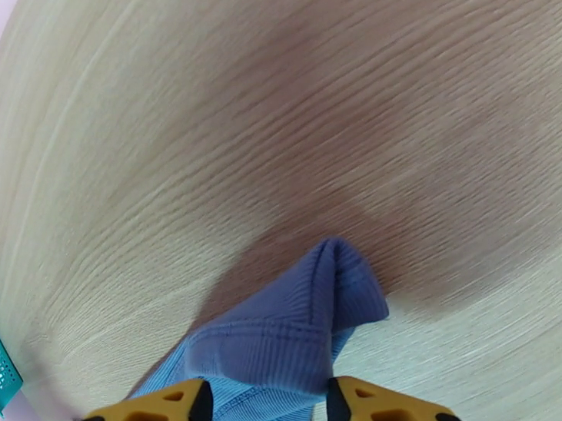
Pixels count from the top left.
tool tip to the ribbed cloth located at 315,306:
1.2 inches
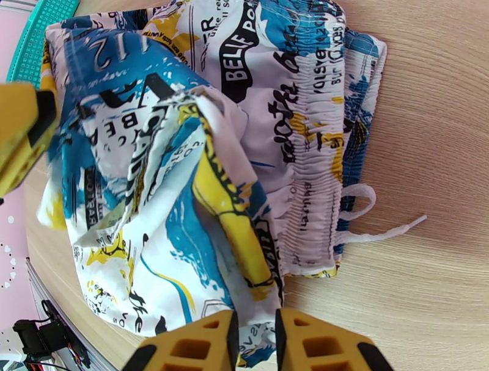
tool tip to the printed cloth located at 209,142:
2.6 inches
